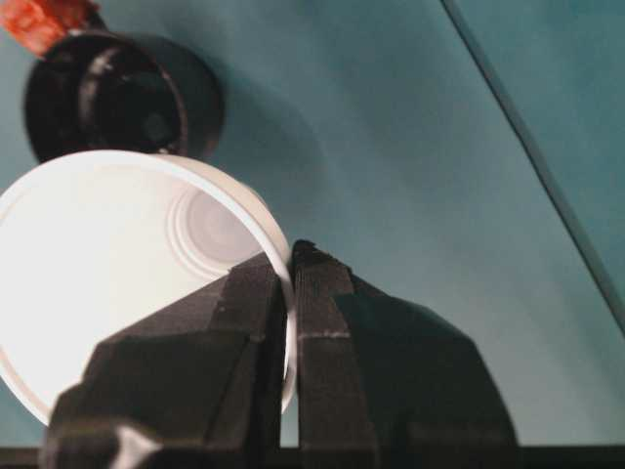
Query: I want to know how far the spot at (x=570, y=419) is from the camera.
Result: 34.0 centimeters
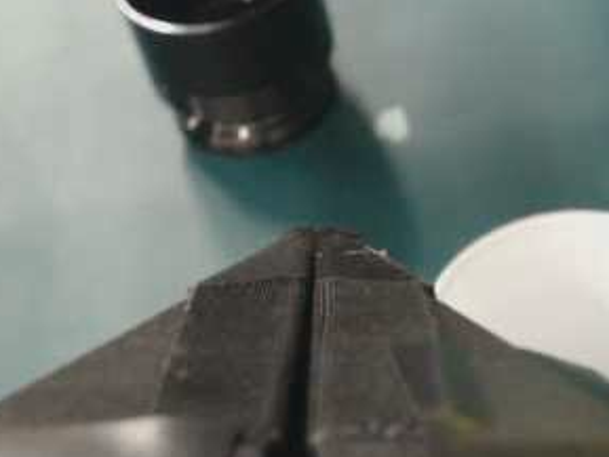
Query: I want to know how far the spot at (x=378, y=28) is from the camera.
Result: 53.9 centimeters
